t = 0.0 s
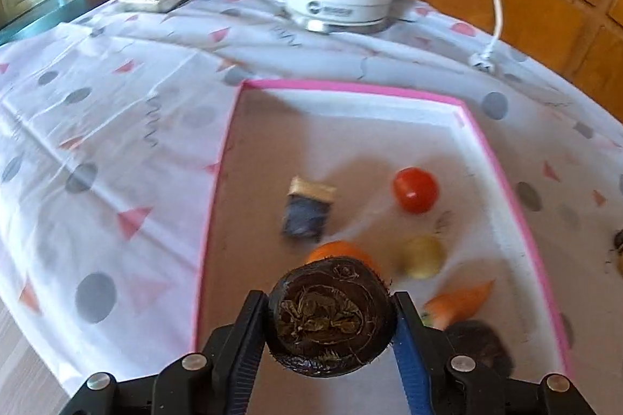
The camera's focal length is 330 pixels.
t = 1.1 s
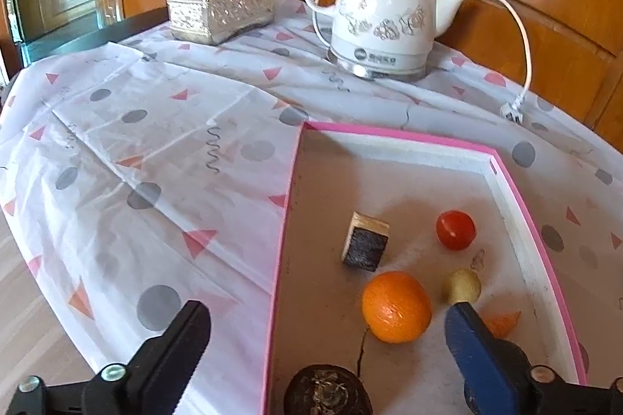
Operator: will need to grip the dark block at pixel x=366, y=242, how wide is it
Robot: 0.025 m
